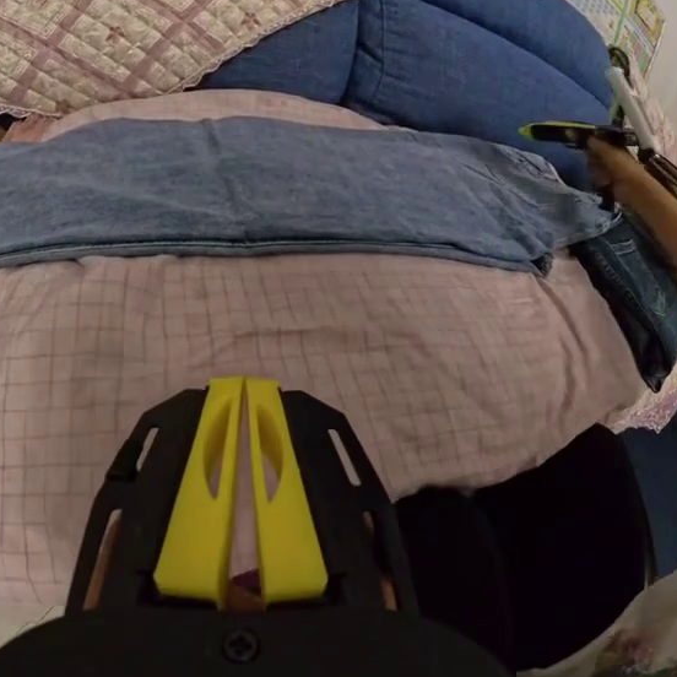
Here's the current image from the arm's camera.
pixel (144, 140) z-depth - 1172 millimetres
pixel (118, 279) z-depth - 732 millimetres
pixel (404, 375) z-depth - 854 millimetres
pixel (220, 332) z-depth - 745 millimetres
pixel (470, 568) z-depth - 609 millimetres
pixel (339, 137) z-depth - 1590 millimetres
